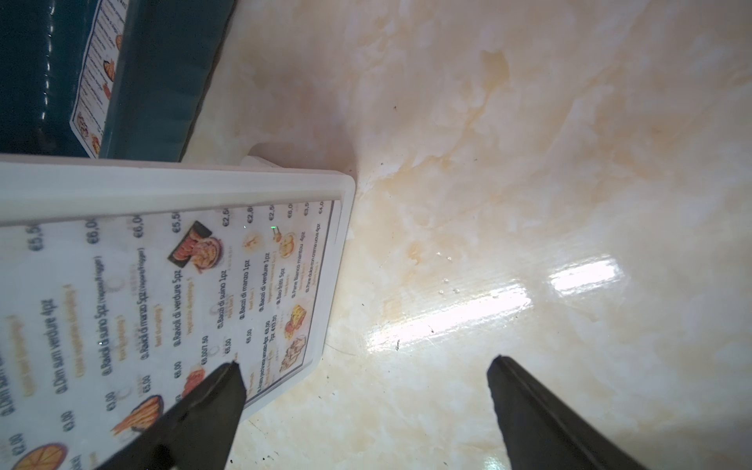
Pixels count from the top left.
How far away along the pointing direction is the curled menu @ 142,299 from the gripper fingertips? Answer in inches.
1.0 in
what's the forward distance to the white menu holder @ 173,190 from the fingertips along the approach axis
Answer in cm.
3.9 cm
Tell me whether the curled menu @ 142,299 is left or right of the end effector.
Left
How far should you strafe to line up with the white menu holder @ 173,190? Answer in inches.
Left by 3.1 in
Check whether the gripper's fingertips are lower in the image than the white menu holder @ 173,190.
Yes
